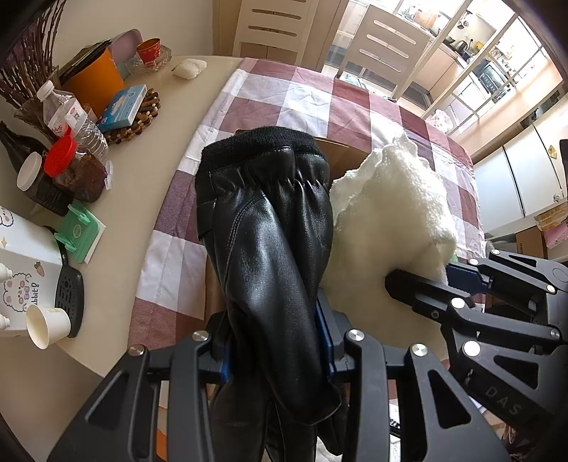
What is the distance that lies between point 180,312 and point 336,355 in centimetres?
27.5

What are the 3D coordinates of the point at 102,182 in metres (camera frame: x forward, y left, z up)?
(0.292, 0.320, 0.102)

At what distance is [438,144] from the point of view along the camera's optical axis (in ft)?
1.54

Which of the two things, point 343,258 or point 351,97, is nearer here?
point 343,258

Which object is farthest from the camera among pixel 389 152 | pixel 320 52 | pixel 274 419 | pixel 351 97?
pixel 320 52

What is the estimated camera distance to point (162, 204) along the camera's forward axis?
0.31 m

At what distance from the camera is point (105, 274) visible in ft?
0.90

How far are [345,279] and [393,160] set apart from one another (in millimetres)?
76

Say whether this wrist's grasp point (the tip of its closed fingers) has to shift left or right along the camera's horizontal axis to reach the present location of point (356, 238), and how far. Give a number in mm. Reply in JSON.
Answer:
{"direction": "right", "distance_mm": 44}

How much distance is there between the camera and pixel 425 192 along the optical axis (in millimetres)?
96

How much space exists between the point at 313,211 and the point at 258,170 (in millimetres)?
40

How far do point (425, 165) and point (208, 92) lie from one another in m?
0.46

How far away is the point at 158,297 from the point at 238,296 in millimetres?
264

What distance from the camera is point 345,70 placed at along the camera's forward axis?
1444 mm

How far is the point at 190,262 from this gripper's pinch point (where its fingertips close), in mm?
214

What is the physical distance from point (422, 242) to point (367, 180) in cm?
4.9

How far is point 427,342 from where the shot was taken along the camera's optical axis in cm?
10.0

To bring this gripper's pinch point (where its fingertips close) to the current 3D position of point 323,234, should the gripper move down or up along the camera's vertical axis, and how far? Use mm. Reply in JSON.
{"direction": "up", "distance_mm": 37}

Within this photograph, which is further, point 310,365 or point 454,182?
point 454,182

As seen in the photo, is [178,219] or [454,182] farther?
[454,182]

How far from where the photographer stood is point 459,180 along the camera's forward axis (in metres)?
0.45

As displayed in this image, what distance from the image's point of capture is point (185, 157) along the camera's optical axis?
0.34m

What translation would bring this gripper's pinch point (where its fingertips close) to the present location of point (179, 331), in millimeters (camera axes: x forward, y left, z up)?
(144, 144, -100)

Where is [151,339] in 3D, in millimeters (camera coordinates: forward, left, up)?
(263, 191, -151)

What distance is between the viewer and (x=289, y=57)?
2.754 feet

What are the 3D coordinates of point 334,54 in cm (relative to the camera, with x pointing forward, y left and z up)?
(141.5, -51.1, 166.9)

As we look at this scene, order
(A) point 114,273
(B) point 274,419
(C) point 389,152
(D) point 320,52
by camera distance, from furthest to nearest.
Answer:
(D) point 320,52 → (A) point 114,273 → (C) point 389,152 → (B) point 274,419
